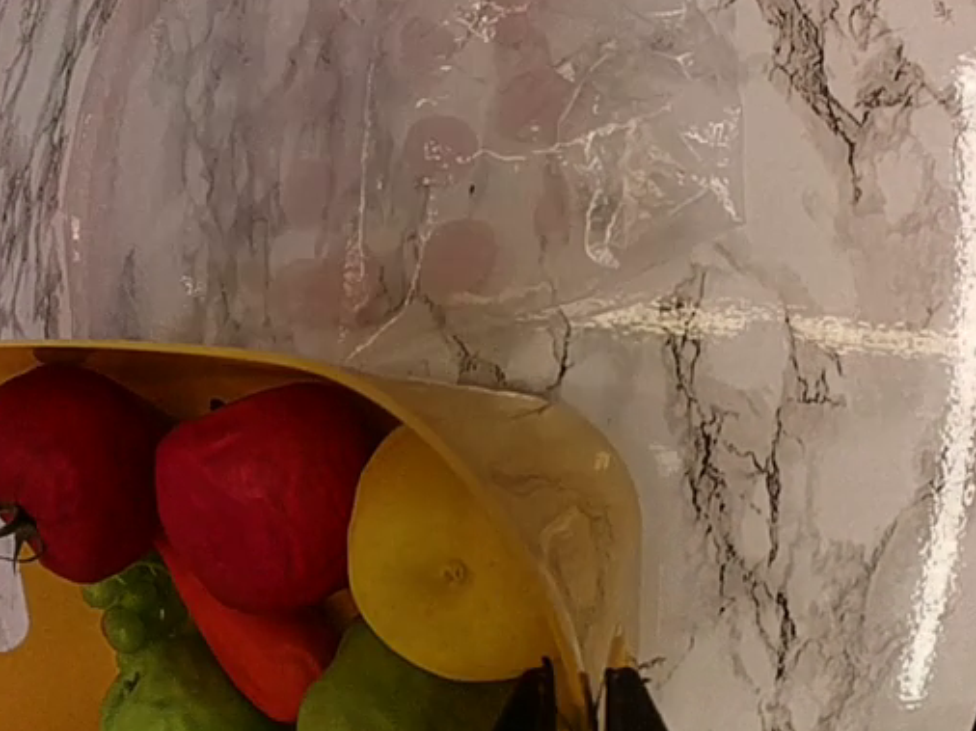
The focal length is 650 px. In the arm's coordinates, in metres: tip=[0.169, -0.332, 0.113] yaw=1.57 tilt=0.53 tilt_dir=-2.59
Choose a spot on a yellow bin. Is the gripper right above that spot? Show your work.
Yellow bin: at (49, 701)
Going straight down, the gripper lands at: (680, 533)
Offset right in the image: about -0.280 m
Offset up in the image: about -0.106 m
Image right, in the arm's axes = (cos(yaw), sin(yaw)) = (cos(1.57), sin(1.57)) = (0.001, 1.000)
Image up, in the arm's axes = (-sin(yaw), cos(yaw)) = (-1.000, 0.001)
Move = offset right * image right + offset up * image up = -0.280 * (0.001, 1.000) + (-0.106) * (-1.000, 0.001) = (0.106, -0.280) m
Target = tip + move = (0.169, -0.332) + (0.106, -0.280) = (0.275, -0.612) m
Distance to move = sqrt(0.106^2 + (-0.280)^2) = 0.299 m
Lined up (within 0.02 m)? 0.299 >= 0.02, so no
